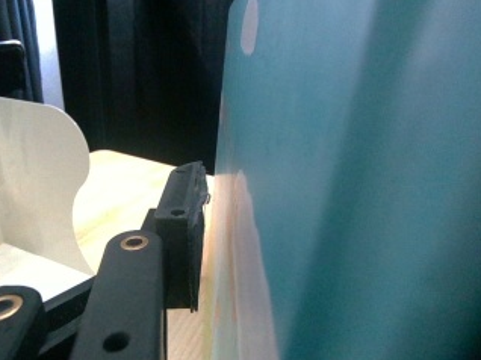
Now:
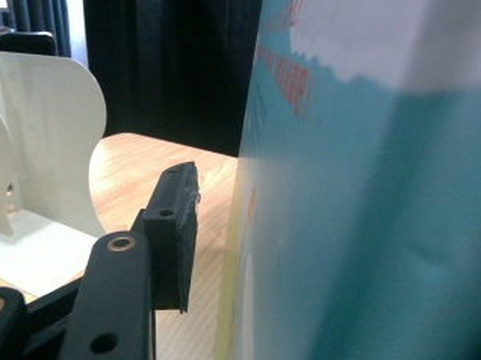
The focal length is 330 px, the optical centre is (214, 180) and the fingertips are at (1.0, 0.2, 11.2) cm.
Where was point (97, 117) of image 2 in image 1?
[79, 156]
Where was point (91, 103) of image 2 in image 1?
[72, 144]
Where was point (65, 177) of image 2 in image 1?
[47, 209]
